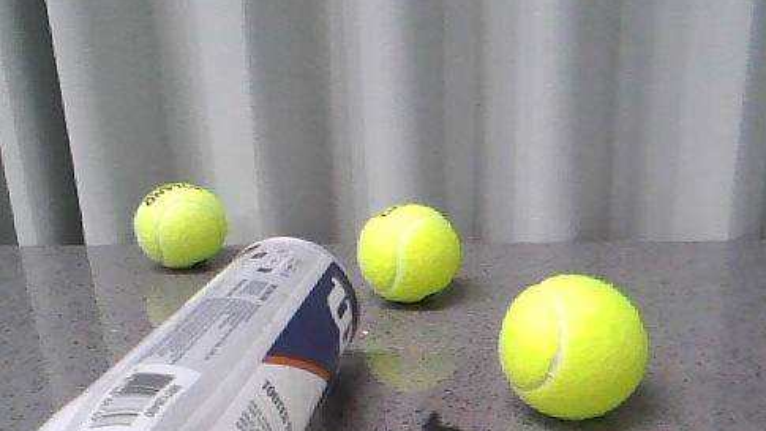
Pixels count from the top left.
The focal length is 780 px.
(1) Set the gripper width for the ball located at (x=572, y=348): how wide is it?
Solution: Roughly 6.6 centimetres.
